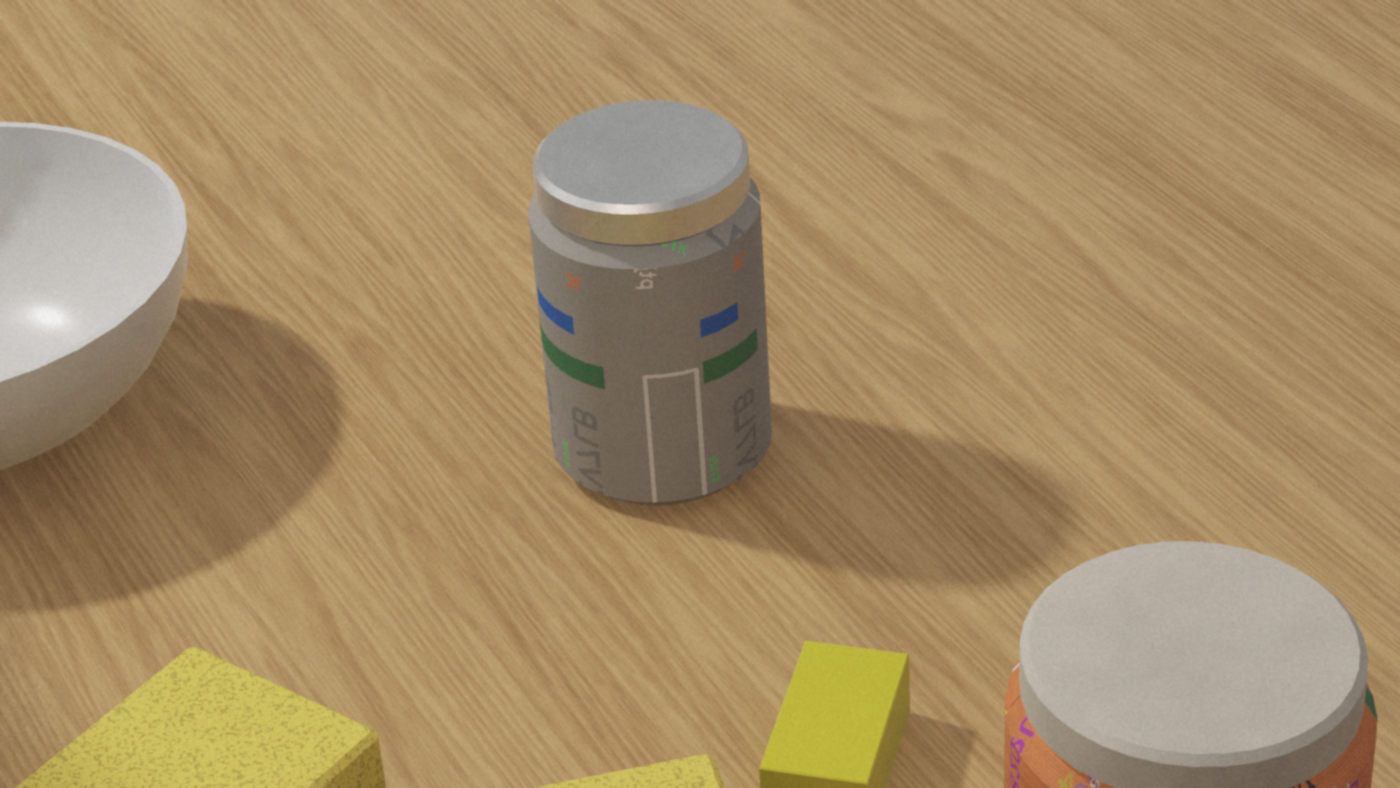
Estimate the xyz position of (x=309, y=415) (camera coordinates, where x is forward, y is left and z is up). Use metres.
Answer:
(1.007, 0.134, -0.007)

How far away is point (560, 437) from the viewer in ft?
3.13

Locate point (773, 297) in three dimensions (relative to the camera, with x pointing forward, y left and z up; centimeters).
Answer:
(105.0, -2.6, 3.5)

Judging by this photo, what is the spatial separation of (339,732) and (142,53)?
49.4 cm

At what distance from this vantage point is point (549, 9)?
4.067 ft

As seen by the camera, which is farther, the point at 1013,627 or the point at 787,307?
the point at 787,307

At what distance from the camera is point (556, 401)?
94.6cm

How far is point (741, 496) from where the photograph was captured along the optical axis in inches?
37.63

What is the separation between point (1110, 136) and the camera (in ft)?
3.70

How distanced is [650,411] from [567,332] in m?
0.04

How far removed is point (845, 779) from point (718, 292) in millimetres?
173

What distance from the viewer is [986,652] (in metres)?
0.89

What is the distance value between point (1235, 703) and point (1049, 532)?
0.910 feet

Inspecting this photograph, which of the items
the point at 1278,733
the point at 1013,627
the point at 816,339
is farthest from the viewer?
the point at 816,339

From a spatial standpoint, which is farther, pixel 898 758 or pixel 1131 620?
pixel 898 758

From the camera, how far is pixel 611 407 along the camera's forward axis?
927 mm

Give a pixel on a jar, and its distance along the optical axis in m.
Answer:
(651, 301), 0.901 m

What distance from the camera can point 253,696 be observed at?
0.83 metres
